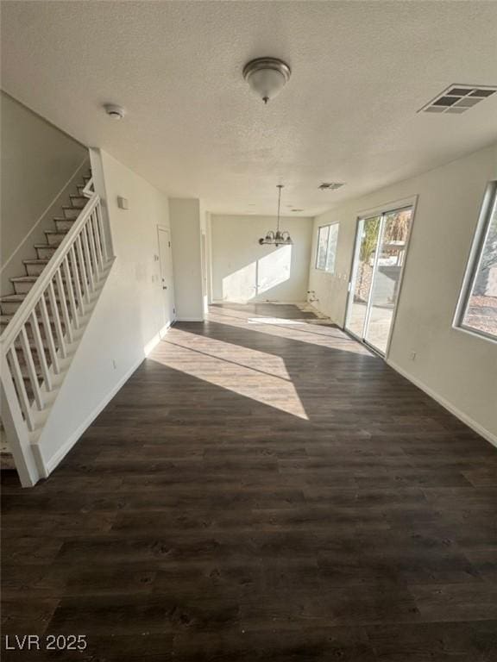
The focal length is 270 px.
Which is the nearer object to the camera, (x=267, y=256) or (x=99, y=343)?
(x=99, y=343)

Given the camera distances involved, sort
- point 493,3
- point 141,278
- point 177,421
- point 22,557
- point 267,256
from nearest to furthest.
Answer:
point 493,3 < point 22,557 < point 177,421 < point 141,278 < point 267,256

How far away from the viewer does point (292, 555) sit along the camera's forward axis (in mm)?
1535

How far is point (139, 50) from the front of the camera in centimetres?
138

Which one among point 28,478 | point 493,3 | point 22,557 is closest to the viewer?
point 493,3

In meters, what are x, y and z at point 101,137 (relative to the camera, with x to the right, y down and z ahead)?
(-1.41, -1.86, 2.54)

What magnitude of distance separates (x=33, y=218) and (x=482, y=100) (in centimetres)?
476

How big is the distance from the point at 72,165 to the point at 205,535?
17.0 ft

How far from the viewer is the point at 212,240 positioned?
8.45 m

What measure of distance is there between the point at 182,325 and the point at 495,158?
18.0ft

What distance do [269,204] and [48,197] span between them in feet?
14.3

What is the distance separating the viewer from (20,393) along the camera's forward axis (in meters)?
1.88

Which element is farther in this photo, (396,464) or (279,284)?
(279,284)

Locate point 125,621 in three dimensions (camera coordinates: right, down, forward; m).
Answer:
(-0.58, 1.37, 1.25)

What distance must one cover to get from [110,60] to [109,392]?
9.33 feet

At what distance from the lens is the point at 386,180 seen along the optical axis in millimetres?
3977

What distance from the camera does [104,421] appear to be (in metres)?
2.69

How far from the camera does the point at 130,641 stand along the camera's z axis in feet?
3.88

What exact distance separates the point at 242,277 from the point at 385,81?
733 centimetres

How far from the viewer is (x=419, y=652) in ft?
3.86

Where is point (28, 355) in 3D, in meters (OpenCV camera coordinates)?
(-1.59, 0.18, 1.92)

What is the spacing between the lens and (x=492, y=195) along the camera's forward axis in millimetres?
2627
